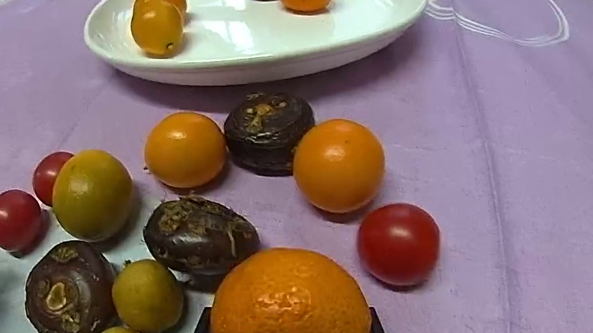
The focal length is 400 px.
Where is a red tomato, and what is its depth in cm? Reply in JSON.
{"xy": [398, 239], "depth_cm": 13.2}
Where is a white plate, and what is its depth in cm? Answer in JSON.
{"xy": [239, 39], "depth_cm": 25.6}
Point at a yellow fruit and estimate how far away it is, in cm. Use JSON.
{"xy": [91, 186], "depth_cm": 14.7}
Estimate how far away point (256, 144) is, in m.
0.17
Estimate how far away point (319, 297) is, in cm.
9.7
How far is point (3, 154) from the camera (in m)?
0.21
